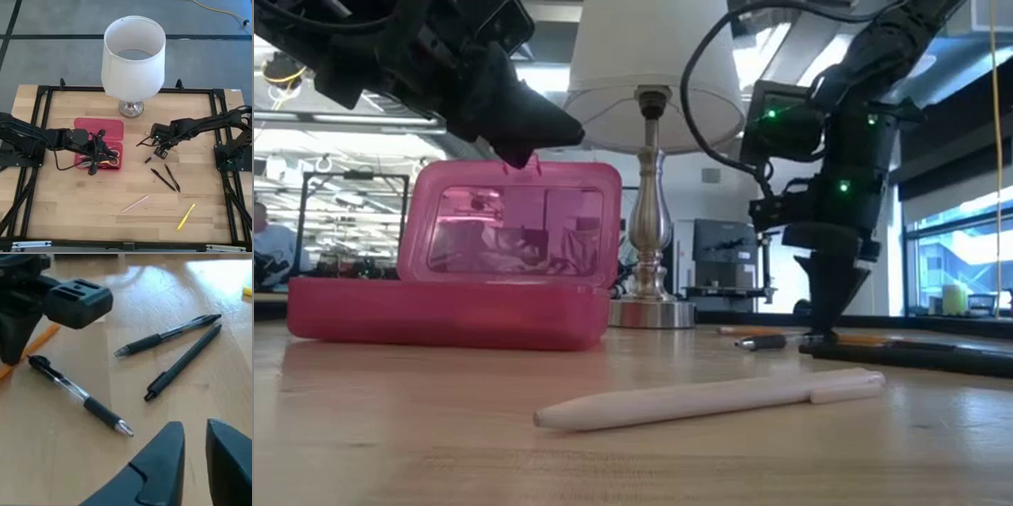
Prompt: Say the depth of the black pen at column 80, row 395. Reply in plain English.
Response: Approximately 32.3cm.

Prompt: Of the surface at column 158, row 318 and the surface at column 138, row 384, which sits deeper in the scene? Reply in plain English.
Response: The surface at column 158, row 318 sits farther back.

Prompt: So how far is the black pen at column 80, row 395 from the surface at column 216, row 354? Reply in plain English.
Response: Around 14.9cm, point to point.

Prompt: Work out how far the surface at column 130, row 333 is from the camera's viewpoint. Reply in plain English.
Response: Approximately 40.0cm.

